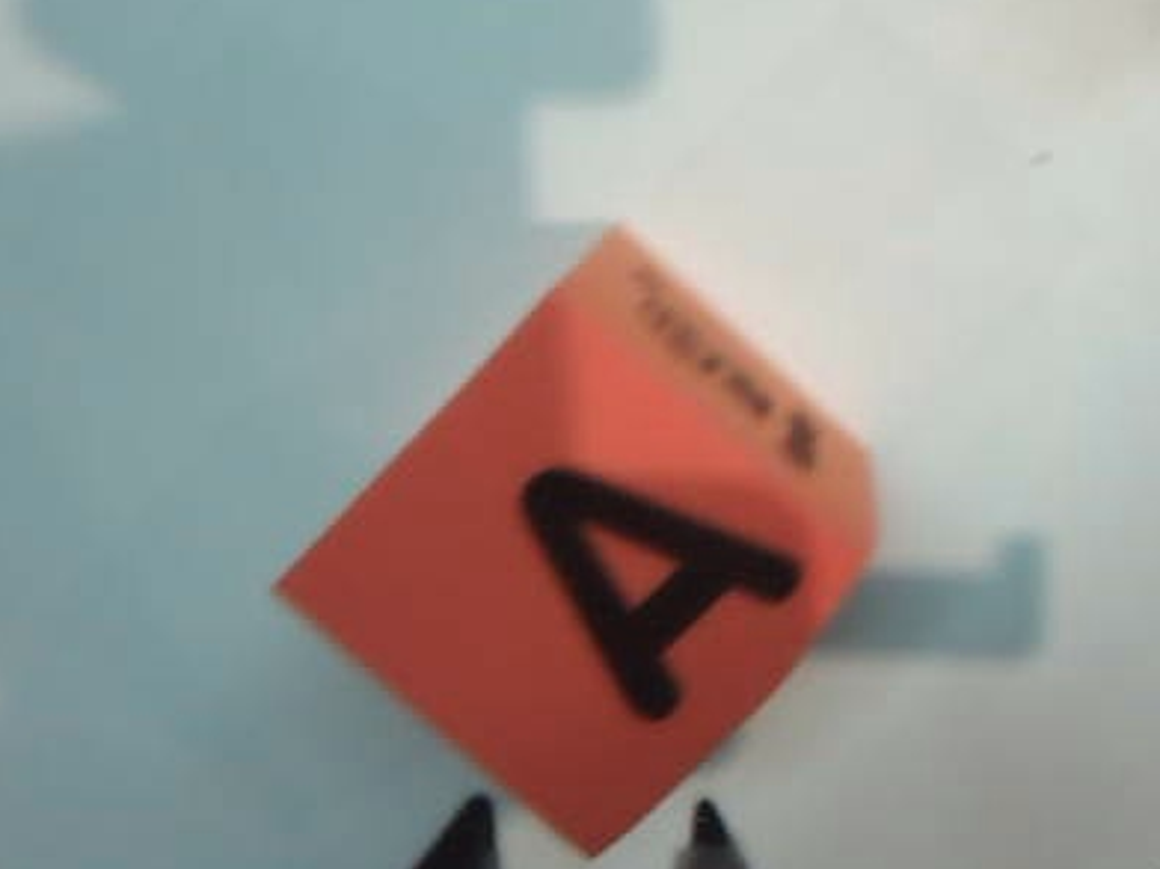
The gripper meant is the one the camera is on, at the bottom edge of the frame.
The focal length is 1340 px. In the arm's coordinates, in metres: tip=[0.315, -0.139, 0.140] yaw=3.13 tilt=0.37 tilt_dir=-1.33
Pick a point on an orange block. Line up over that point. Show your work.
Orange block: at (615, 541)
Going straight down, the gripper lands at: (693, 568)
Gap right in the picture ~ -0.009 m
Gap up in the picture ~ 0.003 m
Picture right, in the arm's axes = (cos(yaw), sin(yaw)) = (cos(3.13), sin(3.13)) = (-1.000, 0.012)
Picture up, in the arm's axes = (-sin(yaw), cos(yaw)) = (-0.012, -1.000)
Move = gap right * picture right + gap up * picture up = -0.009 * (-1.000, 0.012) + 0.003 * (-0.012, -1.000) = (0.009, -0.003) m
New position = tip + move = (0.315, -0.139) + (0.009, -0.003) = (0.324, -0.142) m
Length of the move = sqrt(0.009**2 + (-0.003)**2) = 0.009 m
Lined up before moving (within 0.02 m)? 0.009 < 0.02, so yes
